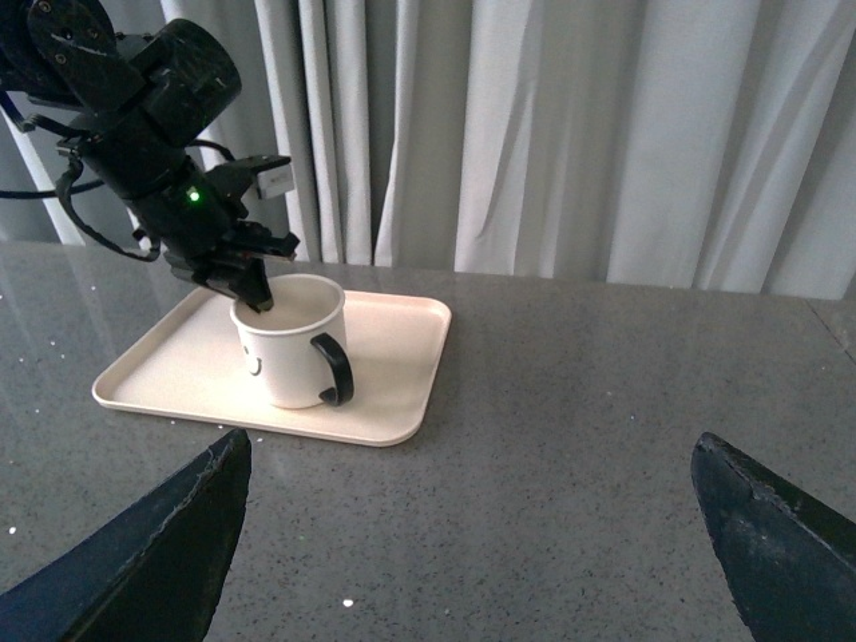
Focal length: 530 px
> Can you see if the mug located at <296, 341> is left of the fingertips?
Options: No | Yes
Yes
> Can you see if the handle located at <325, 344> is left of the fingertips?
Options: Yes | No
Yes
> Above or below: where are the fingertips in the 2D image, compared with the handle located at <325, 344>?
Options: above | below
below
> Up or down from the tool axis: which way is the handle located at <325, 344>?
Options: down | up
down
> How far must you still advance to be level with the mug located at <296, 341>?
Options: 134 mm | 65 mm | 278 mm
278 mm
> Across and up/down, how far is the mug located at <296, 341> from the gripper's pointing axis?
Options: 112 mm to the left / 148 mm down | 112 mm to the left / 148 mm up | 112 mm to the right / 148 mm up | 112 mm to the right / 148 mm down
112 mm to the left / 148 mm down
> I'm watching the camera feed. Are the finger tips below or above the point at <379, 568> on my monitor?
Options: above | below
above
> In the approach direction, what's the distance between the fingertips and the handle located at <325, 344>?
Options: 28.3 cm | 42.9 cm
28.3 cm
